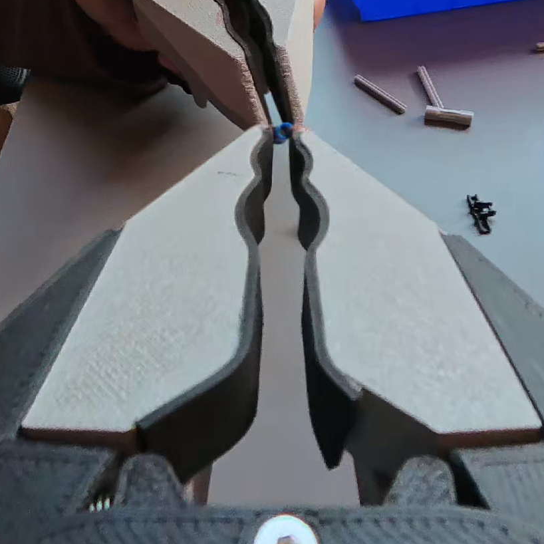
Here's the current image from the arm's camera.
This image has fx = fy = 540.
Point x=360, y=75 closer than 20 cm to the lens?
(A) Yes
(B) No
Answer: (B)
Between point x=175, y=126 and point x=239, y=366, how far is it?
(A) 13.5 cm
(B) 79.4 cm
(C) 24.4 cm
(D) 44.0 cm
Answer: (C)
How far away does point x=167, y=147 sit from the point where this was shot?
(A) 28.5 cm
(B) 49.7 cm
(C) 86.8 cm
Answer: (A)
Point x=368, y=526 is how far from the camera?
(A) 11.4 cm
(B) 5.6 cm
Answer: (B)
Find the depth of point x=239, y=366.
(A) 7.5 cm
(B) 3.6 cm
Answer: (A)
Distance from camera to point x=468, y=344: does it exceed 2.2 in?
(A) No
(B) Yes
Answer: (B)
